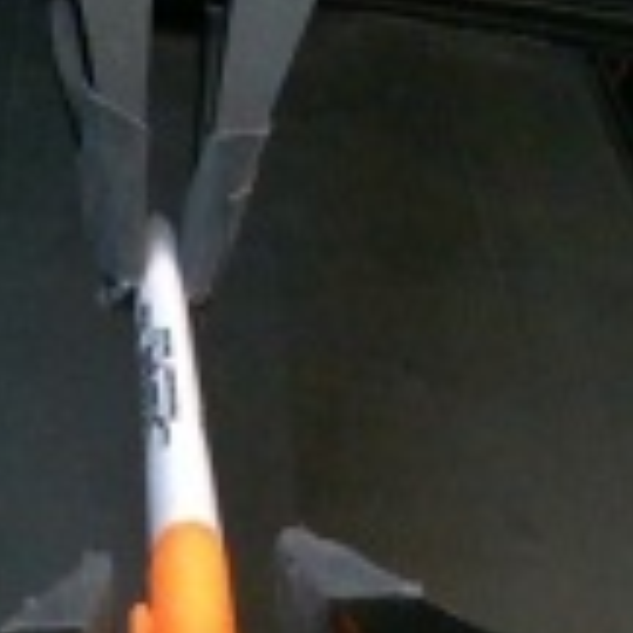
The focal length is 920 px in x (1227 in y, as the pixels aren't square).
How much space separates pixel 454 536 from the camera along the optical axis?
0.419 metres

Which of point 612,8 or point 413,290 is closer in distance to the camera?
point 413,290

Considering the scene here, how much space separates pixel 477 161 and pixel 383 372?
17.3cm

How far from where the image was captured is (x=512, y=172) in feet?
1.966

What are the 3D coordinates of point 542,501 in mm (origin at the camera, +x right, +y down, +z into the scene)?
(104, 65, 444)

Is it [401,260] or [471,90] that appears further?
[471,90]

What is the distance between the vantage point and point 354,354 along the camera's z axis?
0.472m

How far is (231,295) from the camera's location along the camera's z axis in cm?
47.5

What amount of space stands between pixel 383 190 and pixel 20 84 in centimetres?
22.0

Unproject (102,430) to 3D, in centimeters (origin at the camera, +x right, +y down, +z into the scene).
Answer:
(-9.6, 3.8, 40.4)

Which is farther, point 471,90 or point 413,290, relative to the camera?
point 471,90

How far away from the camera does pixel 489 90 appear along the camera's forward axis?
65.1cm

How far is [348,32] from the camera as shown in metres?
0.656

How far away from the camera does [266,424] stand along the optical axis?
0.429 m

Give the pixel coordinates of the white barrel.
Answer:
(155, 325)

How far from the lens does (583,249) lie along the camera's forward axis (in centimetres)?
56.9

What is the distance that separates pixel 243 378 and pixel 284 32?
0.248 metres

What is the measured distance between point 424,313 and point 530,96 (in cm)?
20.9
